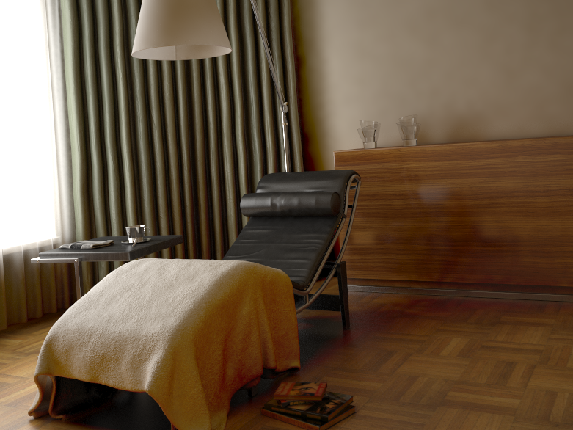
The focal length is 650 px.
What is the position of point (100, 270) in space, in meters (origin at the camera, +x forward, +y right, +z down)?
(4.22, -1.18, 0.35)

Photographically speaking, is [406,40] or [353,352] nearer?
[353,352]

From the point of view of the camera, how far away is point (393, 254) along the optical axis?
4021mm

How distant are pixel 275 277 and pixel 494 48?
7.30 ft

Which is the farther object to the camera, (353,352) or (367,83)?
(367,83)

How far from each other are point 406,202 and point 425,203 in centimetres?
12

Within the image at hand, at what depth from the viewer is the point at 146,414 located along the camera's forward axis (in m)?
2.52

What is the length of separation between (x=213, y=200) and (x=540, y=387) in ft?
8.37

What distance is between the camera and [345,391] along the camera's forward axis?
2588mm

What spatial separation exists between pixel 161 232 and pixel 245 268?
1810mm

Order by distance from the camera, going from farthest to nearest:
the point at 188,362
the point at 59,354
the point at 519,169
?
the point at 519,169, the point at 59,354, the point at 188,362

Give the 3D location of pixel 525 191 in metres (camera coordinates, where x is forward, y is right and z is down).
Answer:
(3.59, 1.33, -0.13)

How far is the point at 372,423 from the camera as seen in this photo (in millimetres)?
2289

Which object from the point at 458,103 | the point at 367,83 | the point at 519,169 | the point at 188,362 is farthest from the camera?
the point at 367,83

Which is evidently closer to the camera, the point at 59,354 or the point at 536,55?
the point at 59,354

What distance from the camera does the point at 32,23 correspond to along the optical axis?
3889 millimetres

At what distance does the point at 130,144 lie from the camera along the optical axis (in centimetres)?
415

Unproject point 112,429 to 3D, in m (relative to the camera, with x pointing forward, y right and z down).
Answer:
(2.42, -0.61, 0.75)

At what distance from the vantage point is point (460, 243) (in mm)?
3808

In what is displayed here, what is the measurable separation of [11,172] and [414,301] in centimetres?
246

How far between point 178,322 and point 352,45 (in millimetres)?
2771

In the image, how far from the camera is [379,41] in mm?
4326

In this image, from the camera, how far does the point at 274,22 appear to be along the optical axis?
4375mm
